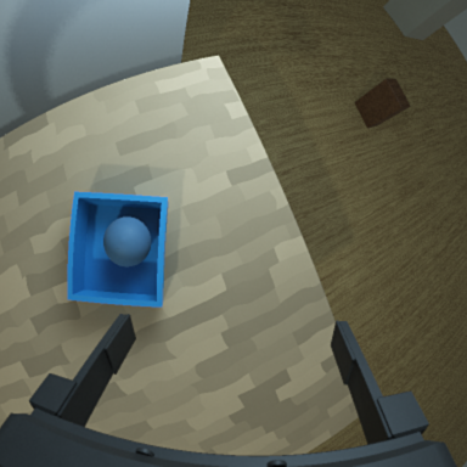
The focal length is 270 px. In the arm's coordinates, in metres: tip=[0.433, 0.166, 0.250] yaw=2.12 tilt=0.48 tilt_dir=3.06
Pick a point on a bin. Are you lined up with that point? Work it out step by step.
Bin: at (95, 262)
Where the gripper would land: (190, 279)
Error right in the image ~ -0.151 m
Error up in the image ~ 0.021 m
Image right, in the arm's axes = (cos(yaw), sin(yaw)) = (cos(2.12), sin(2.12)) = (-0.522, 0.853)
Image up, in the arm's axes = (-sin(yaw), cos(yaw)) = (-0.853, -0.522)
Move = error right * image right + error up * image up = -0.151 * (-0.522, 0.853) + 0.021 * (-0.853, -0.522) = (0.061, -0.140) m
New position = tip + move = (0.433, 0.166) + (0.061, -0.140) = (0.494, 0.026) m
Distance to move = sqrt(0.061**2 + (-0.140)**2) = 0.153 m
Lined up (within 0.02 m)? 0.153 >= 0.02, so no
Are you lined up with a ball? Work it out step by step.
Ball: at (127, 241)
Where the gripper would land: (190, 279)
Error right in the image ~ -0.088 m
Error up in the image ~ 0.052 m
Image right, in the arm's axes = (cos(yaw), sin(yaw)) = (cos(2.12), sin(2.12)) = (-0.522, 0.853)
Image up, in the arm's axes = (-sin(yaw), cos(yaw)) = (-0.853, -0.522)
Move = error right * image right + error up * image up = -0.088 * (-0.522, 0.853) + 0.052 * (-0.853, -0.522) = (0.002, -0.102) m
New position = tip + move = (0.433, 0.166) + (0.002, -0.102) = (0.435, 0.064) m
Distance to move = sqrt(0.002**2 + (-0.102)**2) = 0.102 m
Lined up (within 0.02 m)? 0.102 >= 0.02, so no
